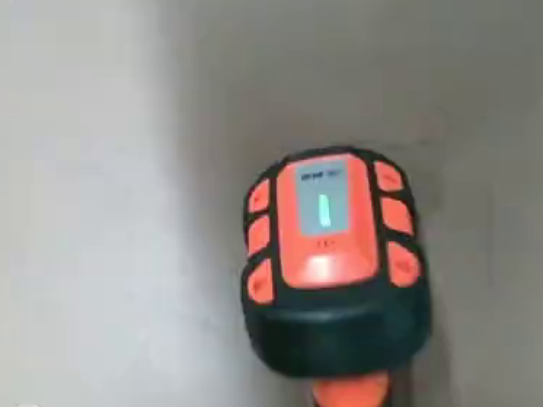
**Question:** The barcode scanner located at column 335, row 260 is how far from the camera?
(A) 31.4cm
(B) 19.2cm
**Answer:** (B) 19.2cm

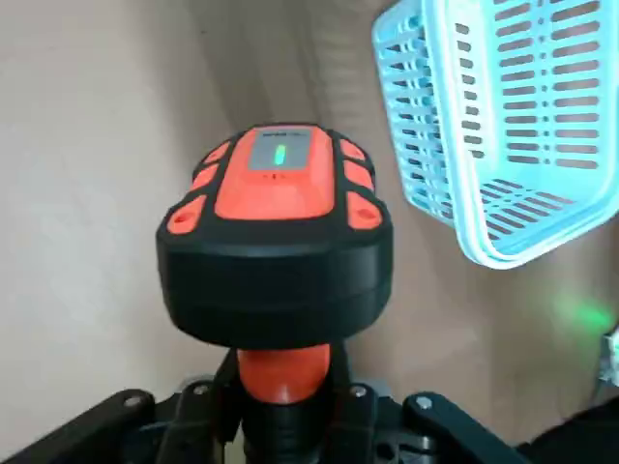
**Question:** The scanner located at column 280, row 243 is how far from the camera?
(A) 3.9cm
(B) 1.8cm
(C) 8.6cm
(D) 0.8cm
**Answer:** (C) 8.6cm

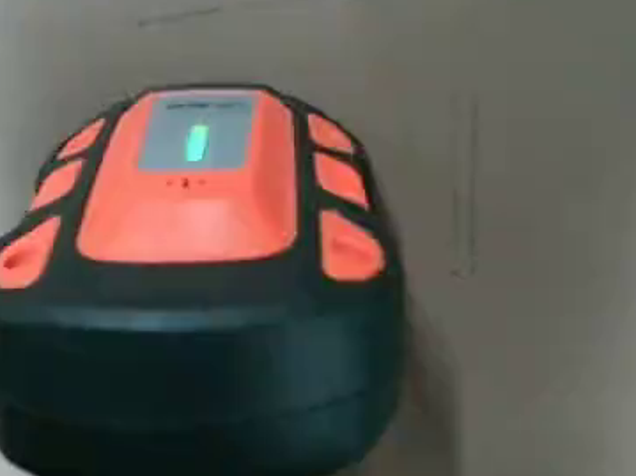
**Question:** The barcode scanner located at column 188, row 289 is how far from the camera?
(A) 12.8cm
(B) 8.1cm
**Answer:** (B) 8.1cm

